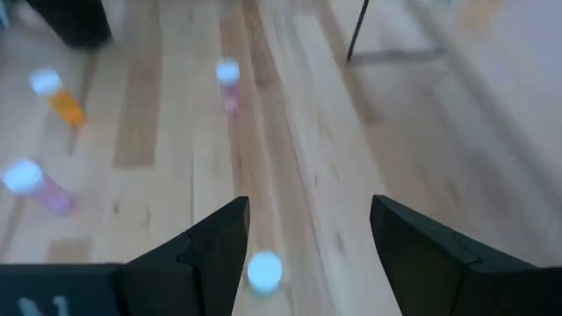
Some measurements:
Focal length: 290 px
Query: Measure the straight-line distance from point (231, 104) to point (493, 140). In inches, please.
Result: I'd say 14.2 inches.
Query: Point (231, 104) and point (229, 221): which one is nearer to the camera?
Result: Point (229, 221) is closer.
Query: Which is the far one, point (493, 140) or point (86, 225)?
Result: I think point (493, 140).
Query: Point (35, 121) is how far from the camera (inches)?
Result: Close to 13.6 inches.
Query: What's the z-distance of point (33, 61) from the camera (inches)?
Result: It's 15.9 inches away.
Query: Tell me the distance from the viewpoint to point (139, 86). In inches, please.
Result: Close to 15.5 inches.
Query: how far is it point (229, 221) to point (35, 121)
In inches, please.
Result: The distance is about 15.7 inches.
